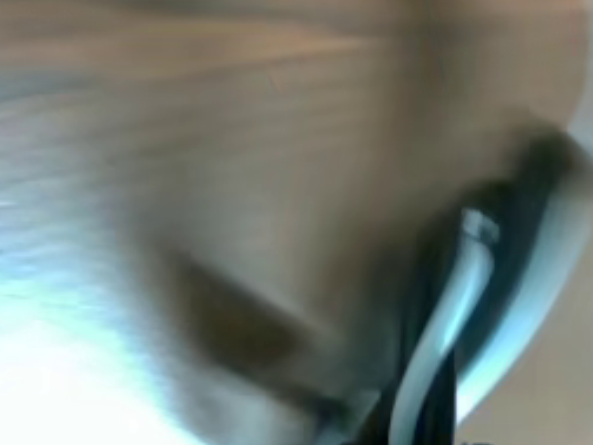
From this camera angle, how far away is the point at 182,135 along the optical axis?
0.187 metres

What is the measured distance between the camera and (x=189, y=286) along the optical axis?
198 mm

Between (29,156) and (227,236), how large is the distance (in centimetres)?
4.9

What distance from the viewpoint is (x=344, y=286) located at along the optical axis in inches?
8.52

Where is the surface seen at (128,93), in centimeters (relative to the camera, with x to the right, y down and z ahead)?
(-3.7, -2.9, 17.9)

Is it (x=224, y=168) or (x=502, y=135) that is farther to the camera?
(x=502, y=135)

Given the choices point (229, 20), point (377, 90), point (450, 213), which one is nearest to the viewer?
point (229, 20)

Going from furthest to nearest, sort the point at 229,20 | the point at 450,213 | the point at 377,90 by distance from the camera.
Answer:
the point at 450,213 → the point at 377,90 → the point at 229,20

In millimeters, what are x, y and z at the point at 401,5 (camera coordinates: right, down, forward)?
(28, -58, 201)

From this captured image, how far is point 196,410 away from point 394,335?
0.200 ft

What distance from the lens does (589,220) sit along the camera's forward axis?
25.0 cm

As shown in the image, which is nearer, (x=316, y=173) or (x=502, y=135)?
(x=316, y=173)

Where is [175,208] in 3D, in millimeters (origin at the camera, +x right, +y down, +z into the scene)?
(-28, -3, 191)

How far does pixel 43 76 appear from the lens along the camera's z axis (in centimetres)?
17.2

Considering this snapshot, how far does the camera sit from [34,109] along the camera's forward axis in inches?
6.80

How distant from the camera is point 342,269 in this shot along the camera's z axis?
0.215 meters

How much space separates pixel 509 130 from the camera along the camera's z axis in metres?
0.226

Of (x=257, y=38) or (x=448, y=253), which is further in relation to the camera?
(x=448, y=253)

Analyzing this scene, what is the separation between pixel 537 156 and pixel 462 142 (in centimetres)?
3.0

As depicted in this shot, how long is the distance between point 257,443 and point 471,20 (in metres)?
0.133

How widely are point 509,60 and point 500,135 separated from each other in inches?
0.89

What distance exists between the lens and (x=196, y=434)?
0.686 ft

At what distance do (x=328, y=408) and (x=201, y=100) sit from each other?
0.318 ft
